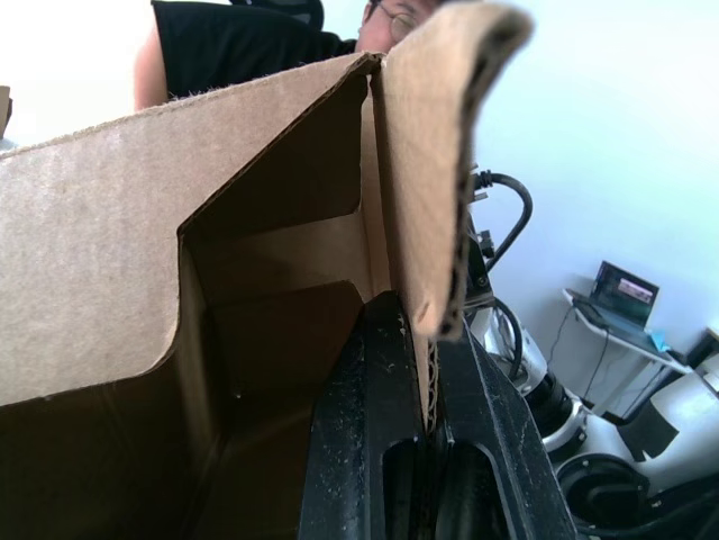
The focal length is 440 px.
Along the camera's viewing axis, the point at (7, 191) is 6.8 centimeters out.
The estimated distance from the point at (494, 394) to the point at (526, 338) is 29.1 centimeters.
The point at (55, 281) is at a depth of 6.4 centimeters.
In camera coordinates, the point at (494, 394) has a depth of 6.8 centimeters.
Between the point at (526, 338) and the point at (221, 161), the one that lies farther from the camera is the point at (526, 338).
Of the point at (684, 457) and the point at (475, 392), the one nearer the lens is the point at (475, 392).
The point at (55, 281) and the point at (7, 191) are 1.7 centimeters apart.
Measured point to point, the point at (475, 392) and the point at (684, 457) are 35.5 centimeters apart.
